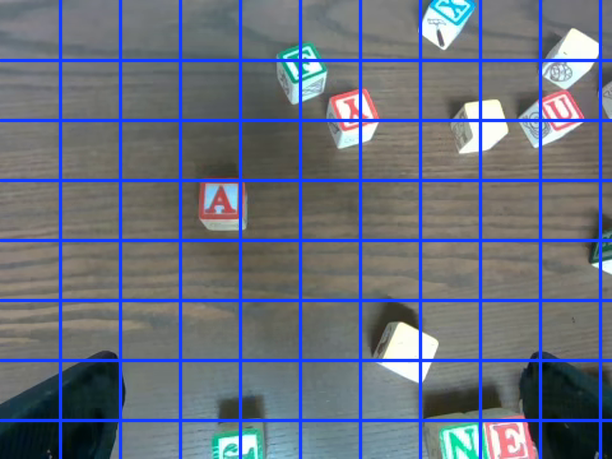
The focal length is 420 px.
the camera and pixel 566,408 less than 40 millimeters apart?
No
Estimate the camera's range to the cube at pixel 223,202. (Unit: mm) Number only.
287
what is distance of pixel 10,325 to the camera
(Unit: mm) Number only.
290
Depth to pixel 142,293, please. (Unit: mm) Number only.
300
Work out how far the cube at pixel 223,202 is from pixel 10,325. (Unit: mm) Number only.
170
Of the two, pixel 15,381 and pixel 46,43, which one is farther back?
pixel 46,43
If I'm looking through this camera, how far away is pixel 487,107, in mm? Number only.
316
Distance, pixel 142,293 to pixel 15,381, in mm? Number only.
97
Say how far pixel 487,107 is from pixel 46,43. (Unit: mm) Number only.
360
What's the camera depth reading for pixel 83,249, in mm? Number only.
305
